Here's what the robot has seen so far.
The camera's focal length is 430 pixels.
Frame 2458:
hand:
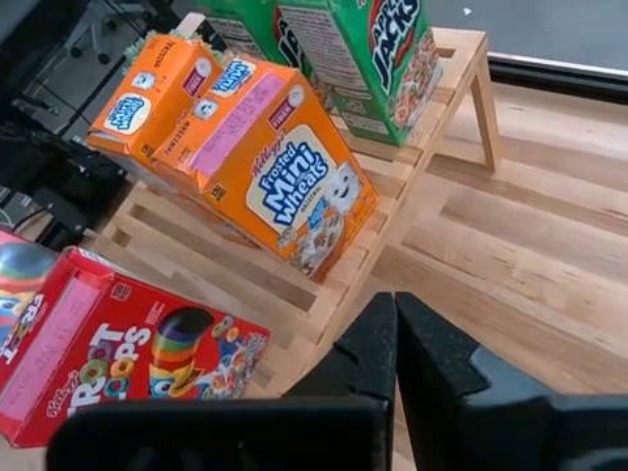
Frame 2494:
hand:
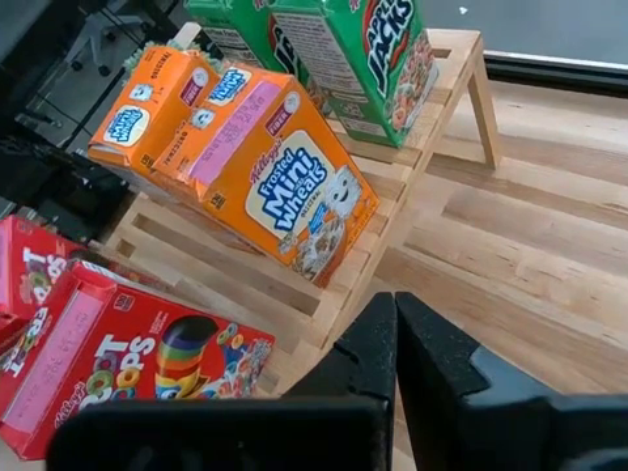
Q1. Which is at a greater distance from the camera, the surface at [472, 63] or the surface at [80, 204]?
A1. The surface at [80, 204].

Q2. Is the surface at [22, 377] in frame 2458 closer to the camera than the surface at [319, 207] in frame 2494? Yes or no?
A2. Yes.

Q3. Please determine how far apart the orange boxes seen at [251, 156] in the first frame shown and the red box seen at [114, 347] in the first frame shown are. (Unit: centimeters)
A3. 10.3 cm.

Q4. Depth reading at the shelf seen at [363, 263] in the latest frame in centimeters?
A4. 27.5 cm.

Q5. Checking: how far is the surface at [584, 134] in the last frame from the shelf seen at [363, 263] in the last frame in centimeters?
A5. 30.4 cm.

